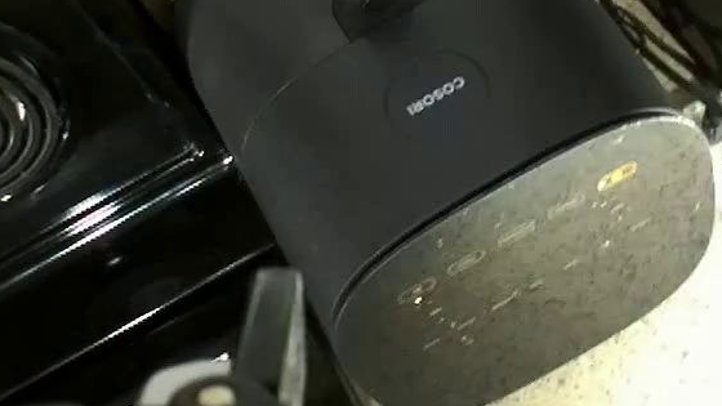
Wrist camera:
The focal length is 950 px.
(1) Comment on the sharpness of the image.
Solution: Somewhat soft and grainy
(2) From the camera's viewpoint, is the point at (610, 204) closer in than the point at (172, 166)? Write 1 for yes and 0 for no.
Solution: 1
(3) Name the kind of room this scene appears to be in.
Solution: A kitchen
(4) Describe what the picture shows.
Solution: A dark Cosori kitchen appliance with a control panel sits on a light countertop beside a glossy black stove with a coil burner, with part of a gripper visible at the bottom edge.
